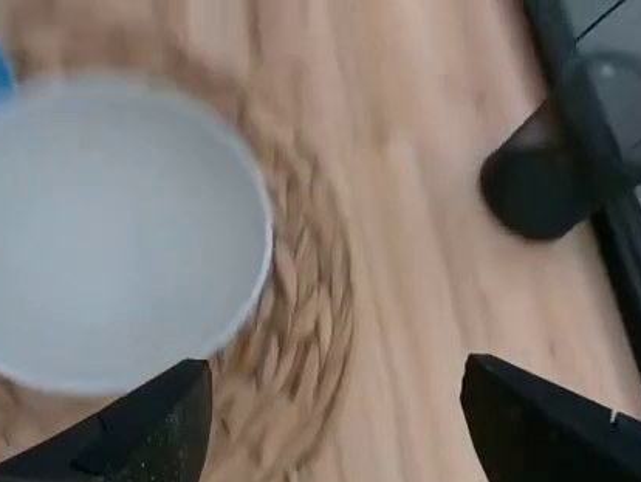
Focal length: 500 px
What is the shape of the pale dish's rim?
Round
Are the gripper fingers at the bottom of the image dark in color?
Yes, the gripper fingers are dark in color.
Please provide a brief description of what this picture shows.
A blurry view from above shows a pale, round dish on a braided tan mat, resting on a light wooden surface with a black object at the right and two dark gripper fingers at the bottom.
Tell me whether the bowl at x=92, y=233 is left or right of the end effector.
Left
